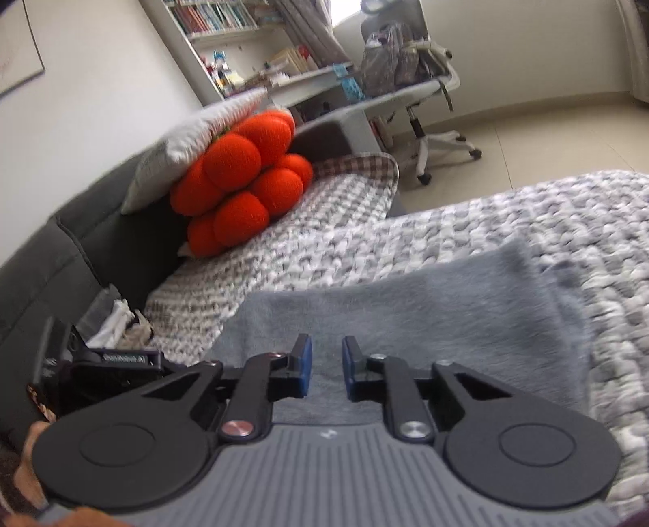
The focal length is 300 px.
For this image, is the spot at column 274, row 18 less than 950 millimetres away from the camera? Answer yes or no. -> no
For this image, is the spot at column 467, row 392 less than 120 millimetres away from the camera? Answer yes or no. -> yes
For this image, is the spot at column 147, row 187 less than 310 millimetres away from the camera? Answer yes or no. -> no
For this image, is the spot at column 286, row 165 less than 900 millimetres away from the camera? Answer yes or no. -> yes
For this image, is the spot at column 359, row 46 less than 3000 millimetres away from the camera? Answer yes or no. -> yes
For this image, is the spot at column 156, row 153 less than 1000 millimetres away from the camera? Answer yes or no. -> yes
